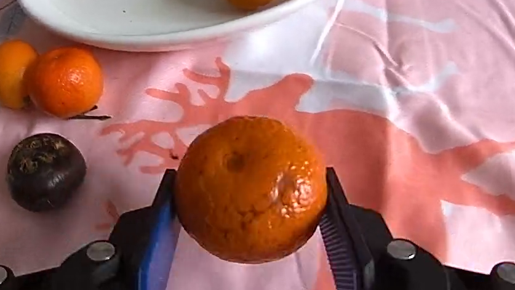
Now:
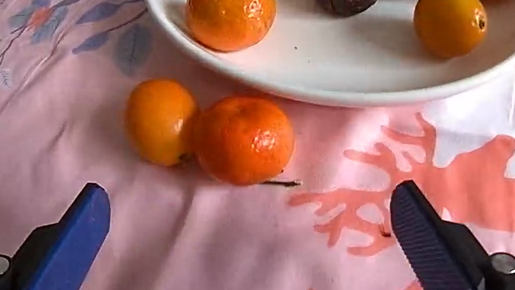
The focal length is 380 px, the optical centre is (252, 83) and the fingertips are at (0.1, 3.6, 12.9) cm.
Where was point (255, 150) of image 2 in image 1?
[61, 84]
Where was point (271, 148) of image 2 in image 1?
[75, 82]
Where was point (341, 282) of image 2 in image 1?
[131, 196]
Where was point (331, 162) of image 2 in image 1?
[136, 98]
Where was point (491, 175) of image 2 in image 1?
[281, 108]
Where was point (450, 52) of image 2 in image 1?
[248, 4]
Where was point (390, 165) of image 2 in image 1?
[185, 100]
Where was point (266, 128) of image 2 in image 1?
[71, 67]
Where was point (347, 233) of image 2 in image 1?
[141, 155]
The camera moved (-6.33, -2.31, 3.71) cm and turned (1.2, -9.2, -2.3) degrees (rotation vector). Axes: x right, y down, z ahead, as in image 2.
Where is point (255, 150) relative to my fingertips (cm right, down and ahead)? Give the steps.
Match in image 1: (61, 84)
Lens distortion: too large to triangulate
Estimated depth ~ 13.9 cm
Right of the camera = (x - centre x) * depth / focal length = (255 - 252) * 13.9 / 380 = 0.1 cm
Down from the camera = (y - centre y) * depth / focal length = (150 - 83) * 13.9 / 380 = 2.5 cm
From the fingertips = (right, down, depth) - fingertips = (0.1, 2.5, 13.9) - (0.1, 3.6, 12.9) = (0.0, -1.1, 1.0) cm
Would the fingertips close on that exact spot? maybe
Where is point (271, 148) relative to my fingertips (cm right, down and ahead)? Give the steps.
Match in image 1: (75, 82)
Lens distortion: too large to triangulate
Estimated depth ~ 14.1 cm
Right of the camera = (x - centre x) * depth / focal length = (271 - 252) * 14.1 / 380 = 0.7 cm
Down from the camera = (y - centre y) * depth / focal length = (148 - 83) * 14.1 / 380 = 2.4 cm
From the fingertips = (right, down, depth) - fingertips = (0.7, 2.4, 14.1) - (0.1, 3.6, 12.9) = (0.6, -1.2, 1.2) cm
Would the fingertips close on that exact spot? maybe
